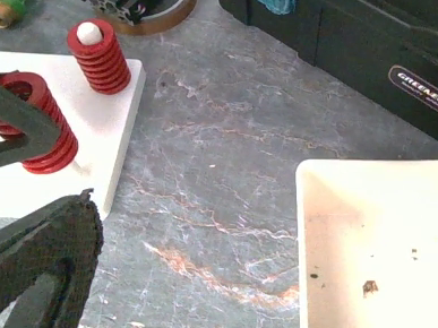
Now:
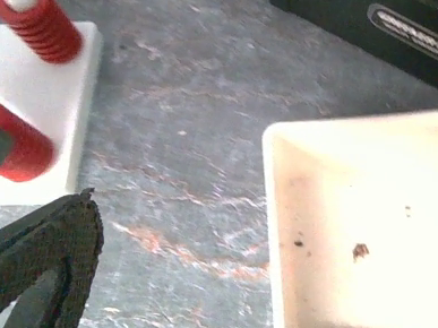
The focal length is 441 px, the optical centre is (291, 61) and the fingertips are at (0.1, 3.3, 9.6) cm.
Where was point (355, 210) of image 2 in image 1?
[367, 249]
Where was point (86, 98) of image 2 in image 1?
[128, 127]
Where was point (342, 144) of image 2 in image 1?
[362, 184]
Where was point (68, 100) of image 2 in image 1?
[112, 126]
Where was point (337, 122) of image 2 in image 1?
[361, 163]
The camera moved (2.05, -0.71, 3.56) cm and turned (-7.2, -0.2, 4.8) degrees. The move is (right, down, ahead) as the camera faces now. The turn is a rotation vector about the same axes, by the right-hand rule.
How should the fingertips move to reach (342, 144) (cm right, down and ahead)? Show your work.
Match in image 1: (362, 184)
Lens distortion: small
Corrected for the turn = (362, 184) rotated by (7.2, 0.2, -4.8) degrees = (369, 120)
Parallax in x = 369 - 342 = 27 px
Pixels from centre = 369 - 291 = 78 px
Depth = (focal length * move right - pixels from centre * move ahead) / parallax = (441 * 2.05 - 78 * 3.56) / 27 = (904.05 - 277.68) / 27 = 626.37 / 27 = 23.2 cm
Right of the camera = (x - centre x) * depth / focal length = (342 - 291) * 23.2 / 441 = 2.7 cm
Down from the camera = (y - centre y) * depth / focal length = (144 - 61) * 23.2 / 441 = 4.4 cm
Offset = (right, down, depth) - fingertips = (2.7, 4.4, 23.2) - (0.1, 3.3, 9.6) = (2.6, 1.1, 13.6) cm
Between the fingers? no
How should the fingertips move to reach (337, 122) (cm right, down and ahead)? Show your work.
Match in image 1: (361, 163)
Lens distortion: small
Corrected for the turn = (361, 163) rotated by (7.2, 0.2, -4.8) degrees = (367, 100)
Parallax in x = 367 - 337 = 30 px
Pixels from centre = 367 - 291 = 76 px
Depth = (focal length * move right - pixels from centre * move ahead) / parallax = (441 * 2.05 - 76 * 3.56) / 30 = (904.05 - 270.56) / 30 = 633.49 / 30 = 21.1 cm
Right of the camera = (x - centre x) * depth / focal length = (337 - 291) * 21.1 / 441 = 2.2 cm
Down from the camera = (y - centre y) * depth / focal length = (122 - 61) * 21.1 / 441 = 2.9 cm
Offset = (right, down, depth) - fingertips = (2.2, 2.9, 21.1) - (0.1, 3.3, 9.6) = (2.1, -0.4, 11.5) cm
Between the fingers? no
